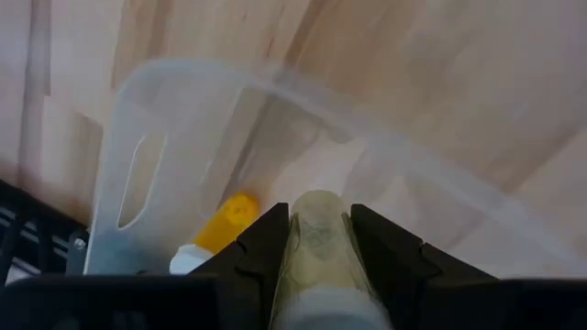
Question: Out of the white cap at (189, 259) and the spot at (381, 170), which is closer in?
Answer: The white cap at (189, 259) is nearer the lens.

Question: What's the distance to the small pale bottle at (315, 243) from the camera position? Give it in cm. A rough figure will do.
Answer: Maybe 8 cm.

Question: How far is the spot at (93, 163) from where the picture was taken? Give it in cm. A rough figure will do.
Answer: Approximately 22 cm.

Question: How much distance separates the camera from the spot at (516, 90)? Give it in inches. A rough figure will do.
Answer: Somewhere near 5 in.

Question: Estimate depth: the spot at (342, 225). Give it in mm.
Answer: The camera is 93 mm from the spot at (342, 225).

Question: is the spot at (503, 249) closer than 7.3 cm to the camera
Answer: No.

